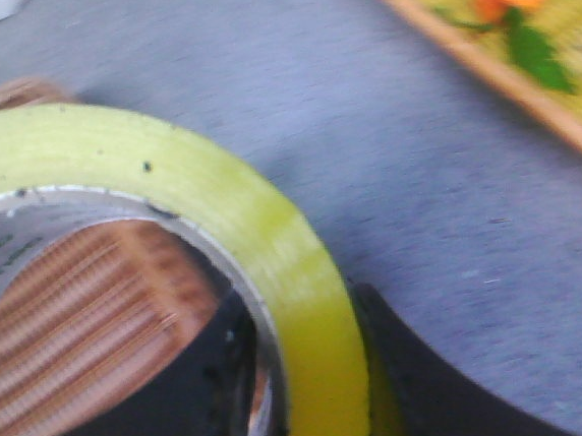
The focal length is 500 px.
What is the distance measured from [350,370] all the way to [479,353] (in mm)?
215

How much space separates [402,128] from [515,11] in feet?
0.330

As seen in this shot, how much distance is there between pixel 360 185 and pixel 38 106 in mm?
247

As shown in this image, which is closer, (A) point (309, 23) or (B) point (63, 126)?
(B) point (63, 126)

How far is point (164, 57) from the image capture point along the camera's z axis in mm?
375

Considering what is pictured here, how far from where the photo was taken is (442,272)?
0.965 ft

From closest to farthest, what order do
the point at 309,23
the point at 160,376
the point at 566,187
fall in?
the point at 160,376
the point at 566,187
the point at 309,23

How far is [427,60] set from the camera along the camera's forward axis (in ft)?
1.092

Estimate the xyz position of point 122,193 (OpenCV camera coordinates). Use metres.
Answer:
(-0.029, -0.004, 0.086)

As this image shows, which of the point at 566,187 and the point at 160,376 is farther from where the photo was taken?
the point at 566,187

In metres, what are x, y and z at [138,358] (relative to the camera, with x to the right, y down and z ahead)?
(-0.089, 0.082, 0.301)

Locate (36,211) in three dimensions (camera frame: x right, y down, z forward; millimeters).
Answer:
(-49, -1, 98)

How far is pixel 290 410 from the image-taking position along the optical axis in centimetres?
8.8

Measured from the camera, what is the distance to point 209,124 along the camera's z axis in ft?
1.154

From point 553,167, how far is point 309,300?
0.855 ft

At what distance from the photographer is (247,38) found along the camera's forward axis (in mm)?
366

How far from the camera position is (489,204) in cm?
29.9

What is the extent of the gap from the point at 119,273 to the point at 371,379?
0.256 meters

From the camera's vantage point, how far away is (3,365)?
31.6cm

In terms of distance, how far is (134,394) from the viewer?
7.0 centimetres

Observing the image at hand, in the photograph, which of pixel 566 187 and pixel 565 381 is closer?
pixel 565 381

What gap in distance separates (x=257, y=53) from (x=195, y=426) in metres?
0.334

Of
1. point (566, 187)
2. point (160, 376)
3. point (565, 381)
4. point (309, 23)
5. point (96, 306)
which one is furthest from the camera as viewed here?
point (309, 23)
